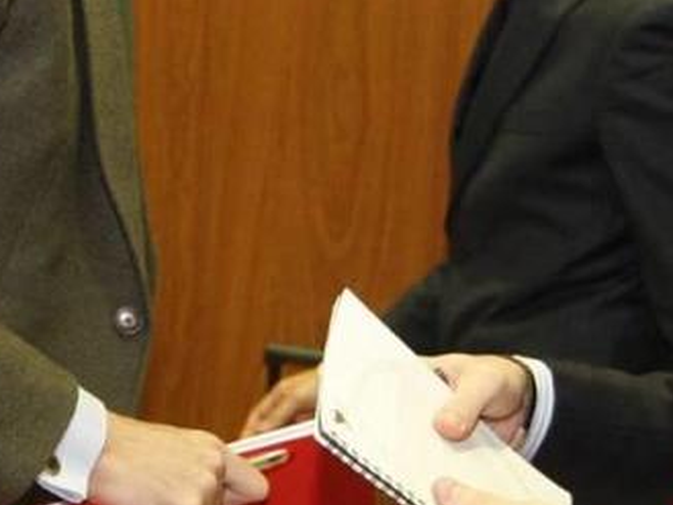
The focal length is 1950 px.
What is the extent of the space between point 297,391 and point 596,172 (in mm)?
903

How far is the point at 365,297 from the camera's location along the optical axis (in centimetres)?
408

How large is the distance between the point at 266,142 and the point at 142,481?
2581 mm

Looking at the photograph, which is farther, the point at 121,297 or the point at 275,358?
the point at 275,358

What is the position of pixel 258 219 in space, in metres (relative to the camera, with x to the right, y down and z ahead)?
(-0.17, -0.07, 4.20)

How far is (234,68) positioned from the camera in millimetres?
4184

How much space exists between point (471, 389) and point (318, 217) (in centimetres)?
242

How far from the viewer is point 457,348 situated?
3.03m

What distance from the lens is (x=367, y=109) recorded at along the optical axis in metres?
4.07

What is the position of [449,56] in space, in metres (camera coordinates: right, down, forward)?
(0.23, -0.40, 3.97)

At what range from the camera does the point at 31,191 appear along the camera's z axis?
1.70 meters

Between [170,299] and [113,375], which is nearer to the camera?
[113,375]

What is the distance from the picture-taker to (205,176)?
13.9 ft

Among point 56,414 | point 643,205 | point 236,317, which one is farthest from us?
point 236,317

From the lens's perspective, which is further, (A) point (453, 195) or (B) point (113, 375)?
(A) point (453, 195)

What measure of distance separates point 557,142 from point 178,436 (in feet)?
4.36

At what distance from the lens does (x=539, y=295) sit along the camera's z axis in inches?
115

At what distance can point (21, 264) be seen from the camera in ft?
5.61

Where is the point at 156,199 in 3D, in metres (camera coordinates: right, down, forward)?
(-0.39, -0.12, 4.31)

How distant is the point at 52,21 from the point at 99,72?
0.07 m

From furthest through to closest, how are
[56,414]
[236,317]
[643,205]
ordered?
[236,317], [643,205], [56,414]

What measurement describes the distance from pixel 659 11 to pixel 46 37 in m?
1.33

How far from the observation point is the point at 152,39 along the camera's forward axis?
13.9 ft
